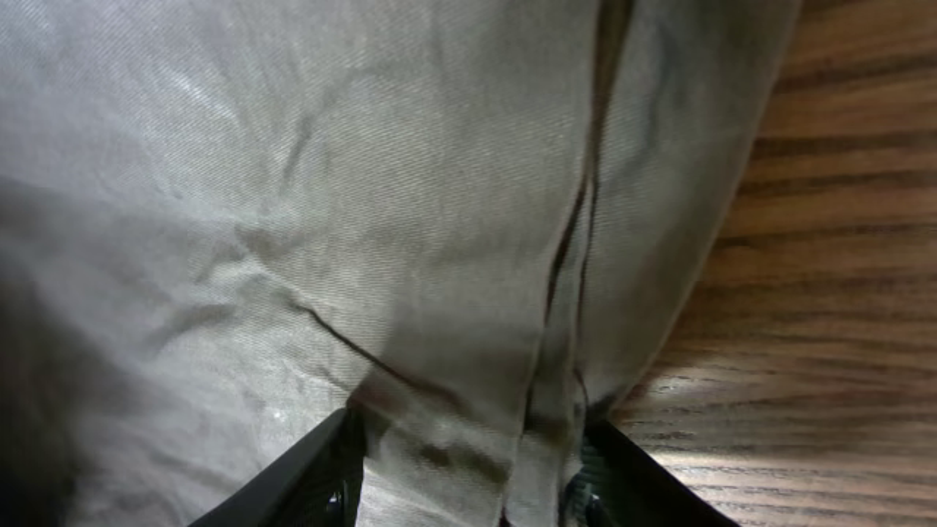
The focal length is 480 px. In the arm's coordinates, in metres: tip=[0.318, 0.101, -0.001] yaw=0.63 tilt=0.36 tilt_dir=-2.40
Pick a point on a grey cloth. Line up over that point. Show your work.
Grey cloth: at (366, 202)
Going straight down, the gripper lands at: (469, 424)
Offset right in the image ≈ -0.021 m
Offset up in the image ≈ 0.044 m
Image right, in the arm's axes = (cos(yaw), sin(yaw)) = (cos(0.63), sin(0.63)) = (0.808, 0.589)
Image up, in the arm's axes = (-sin(yaw), cos(yaw)) = (-0.589, 0.808)
Move = offset right × image right + offset up × image up = -0.021 × (0.808, 0.589) + 0.044 × (-0.589, 0.808) = (-0.043, 0.023) m
Goal = tip + move = (0.318, 0.101) + (-0.043, 0.023) = (0.275, 0.124) m
Distance to move = √((-0.043)² + 0.023²) = 0.049 m
Lined up before the move (within 0.02 m)? 0.049 ≥ 0.02, so no
